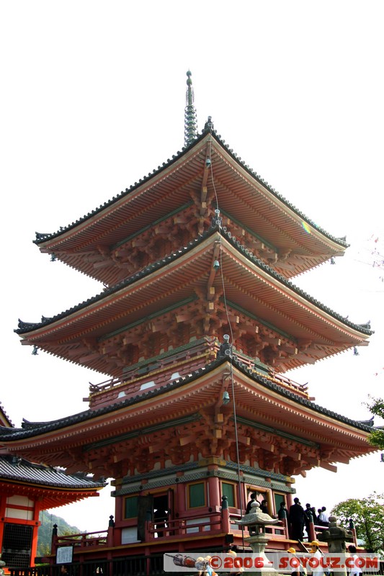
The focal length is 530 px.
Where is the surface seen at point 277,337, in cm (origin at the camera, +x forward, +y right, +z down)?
(1836, 295, 171)

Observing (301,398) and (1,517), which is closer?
(301,398)

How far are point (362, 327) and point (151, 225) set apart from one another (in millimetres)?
8588

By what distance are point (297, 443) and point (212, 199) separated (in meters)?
8.51

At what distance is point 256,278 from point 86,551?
9.23m

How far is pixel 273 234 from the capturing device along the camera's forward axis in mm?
20234

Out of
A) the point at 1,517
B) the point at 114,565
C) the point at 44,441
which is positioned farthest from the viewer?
the point at 1,517

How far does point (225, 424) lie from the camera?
1434cm

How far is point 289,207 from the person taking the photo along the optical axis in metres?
19.0

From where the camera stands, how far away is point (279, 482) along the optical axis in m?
16.7

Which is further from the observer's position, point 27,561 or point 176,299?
point 27,561

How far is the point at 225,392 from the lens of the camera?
12.6 m

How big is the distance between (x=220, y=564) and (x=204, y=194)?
1107 cm

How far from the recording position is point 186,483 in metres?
14.6

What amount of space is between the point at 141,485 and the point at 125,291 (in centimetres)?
588

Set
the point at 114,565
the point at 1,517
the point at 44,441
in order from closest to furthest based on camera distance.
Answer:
the point at 114,565
the point at 44,441
the point at 1,517

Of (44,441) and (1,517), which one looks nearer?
(44,441)

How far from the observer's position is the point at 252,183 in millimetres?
17781

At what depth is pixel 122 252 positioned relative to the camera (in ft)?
67.5

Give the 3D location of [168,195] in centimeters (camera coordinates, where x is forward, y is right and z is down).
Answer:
(1842, -80, -322)

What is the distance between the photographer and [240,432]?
49.1 feet

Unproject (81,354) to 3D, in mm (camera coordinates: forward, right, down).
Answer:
(20172, -4224, 2537)

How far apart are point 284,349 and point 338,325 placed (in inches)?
81.4
